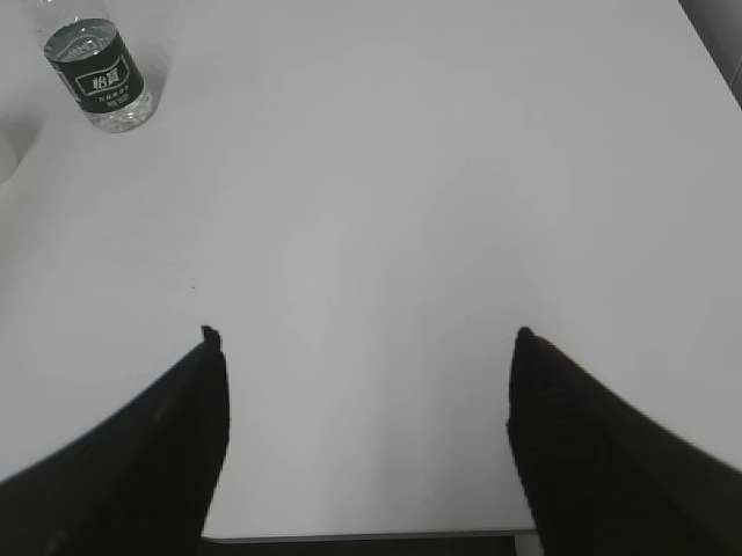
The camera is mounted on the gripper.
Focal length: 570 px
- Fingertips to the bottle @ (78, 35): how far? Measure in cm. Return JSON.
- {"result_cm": 44.9}
